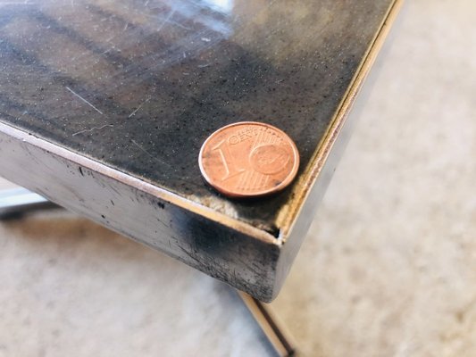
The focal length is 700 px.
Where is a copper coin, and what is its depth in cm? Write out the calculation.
Position in the image: (248, 160)
Edge pixels: (198, 160), (298, 159)
Span in the image = √((298 - 198)² + (160 - 159)²) = 100 px
True span ≈ 1.6 cm
Depth = focal length × true span / span in the image = 700 × 1.6 / 100 = 11.2 cm
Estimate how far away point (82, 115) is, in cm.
12.3
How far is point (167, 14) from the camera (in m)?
0.15
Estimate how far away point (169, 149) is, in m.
0.12
